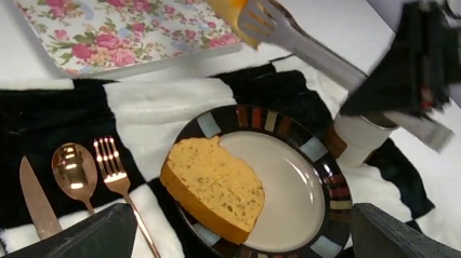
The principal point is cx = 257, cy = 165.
The camera defines the axes x right, y up, z backward. What's the position of the slice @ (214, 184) relative to it in inches? Answer: (-1.7, -0.7, -16.7)
